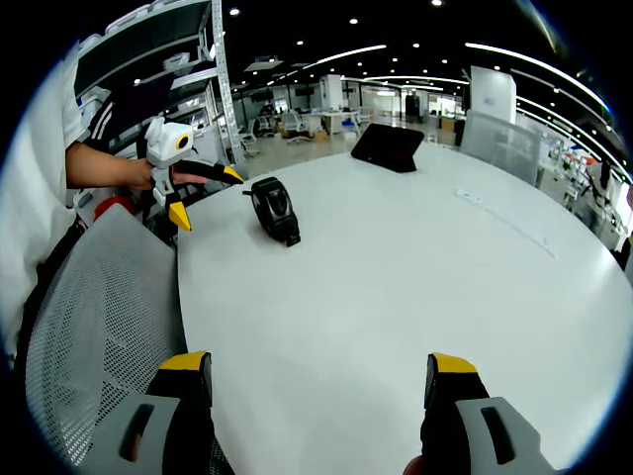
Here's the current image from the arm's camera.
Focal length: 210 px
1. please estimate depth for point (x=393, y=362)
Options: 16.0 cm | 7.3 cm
16.0 cm
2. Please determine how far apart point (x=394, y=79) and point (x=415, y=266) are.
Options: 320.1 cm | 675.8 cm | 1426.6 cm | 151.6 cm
675.8 cm
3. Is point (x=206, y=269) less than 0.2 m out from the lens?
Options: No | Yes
No
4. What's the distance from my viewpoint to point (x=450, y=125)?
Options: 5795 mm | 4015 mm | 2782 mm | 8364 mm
4015 mm
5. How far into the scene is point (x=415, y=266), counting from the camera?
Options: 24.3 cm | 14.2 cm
24.3 cm
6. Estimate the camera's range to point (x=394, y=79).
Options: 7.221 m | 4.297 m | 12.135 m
4.297 m
